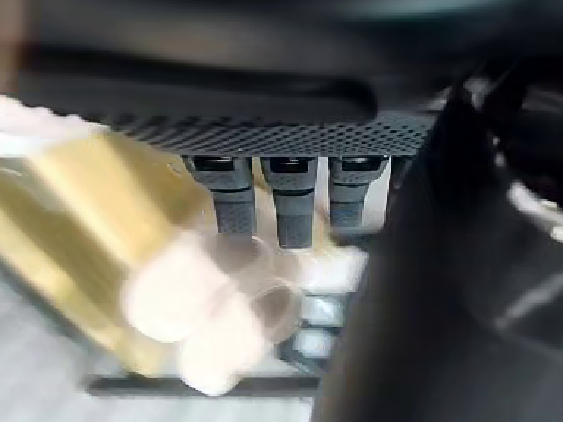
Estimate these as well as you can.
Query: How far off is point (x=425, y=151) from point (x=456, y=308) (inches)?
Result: 0.9
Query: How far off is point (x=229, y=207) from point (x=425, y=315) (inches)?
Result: 3.7
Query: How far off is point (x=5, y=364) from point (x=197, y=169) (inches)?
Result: 26.5
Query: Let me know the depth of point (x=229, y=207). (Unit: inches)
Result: 5.8
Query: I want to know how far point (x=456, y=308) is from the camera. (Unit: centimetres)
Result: 6.0
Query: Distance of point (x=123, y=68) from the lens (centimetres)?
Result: 5.9
